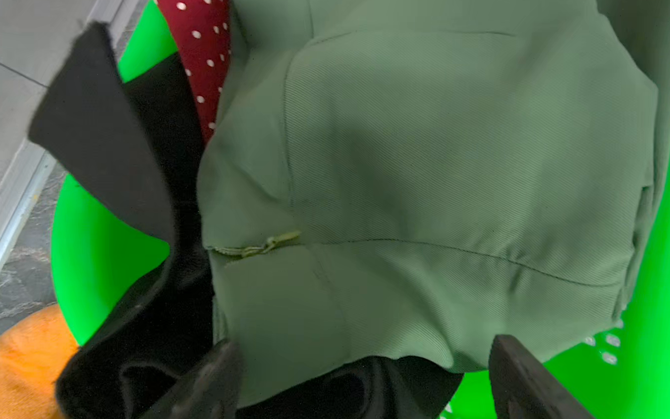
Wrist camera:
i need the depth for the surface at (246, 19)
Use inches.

6.4 in

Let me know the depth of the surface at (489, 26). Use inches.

5.0 in

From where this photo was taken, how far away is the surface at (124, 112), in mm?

94 mm

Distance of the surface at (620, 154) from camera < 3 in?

No

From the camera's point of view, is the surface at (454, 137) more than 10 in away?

No

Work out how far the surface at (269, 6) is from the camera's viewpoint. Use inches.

6.3 in

